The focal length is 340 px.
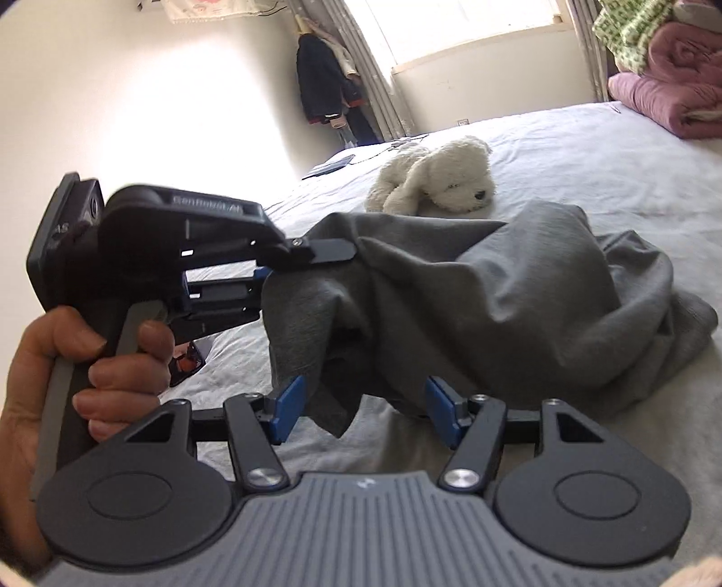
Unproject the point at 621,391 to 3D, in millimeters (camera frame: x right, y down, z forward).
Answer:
(170, 60, 167)

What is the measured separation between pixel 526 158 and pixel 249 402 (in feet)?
2.56

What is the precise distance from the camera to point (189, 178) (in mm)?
1647

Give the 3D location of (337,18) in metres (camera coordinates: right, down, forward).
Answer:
(-0.197, -2.158, 1.894)

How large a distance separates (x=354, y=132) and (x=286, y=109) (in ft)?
1.94

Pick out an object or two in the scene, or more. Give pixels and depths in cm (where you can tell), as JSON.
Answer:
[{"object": "grey garment", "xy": [519, 298]}, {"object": "white bed sheet", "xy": [587, 149], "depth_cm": 57.8}]

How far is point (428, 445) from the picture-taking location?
0.733ft

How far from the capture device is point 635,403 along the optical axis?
0.17 metres

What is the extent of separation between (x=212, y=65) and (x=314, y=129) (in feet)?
3.27

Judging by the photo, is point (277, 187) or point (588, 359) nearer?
point (588, 359)

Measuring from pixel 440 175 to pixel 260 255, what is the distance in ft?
1.40

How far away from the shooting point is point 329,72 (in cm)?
204.6

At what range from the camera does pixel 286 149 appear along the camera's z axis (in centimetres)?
223.0

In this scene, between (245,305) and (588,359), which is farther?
(245,305)

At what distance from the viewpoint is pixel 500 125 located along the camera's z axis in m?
1.05

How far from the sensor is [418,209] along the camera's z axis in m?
0.60

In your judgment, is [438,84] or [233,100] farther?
[438,84]

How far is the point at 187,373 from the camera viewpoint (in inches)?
17.61
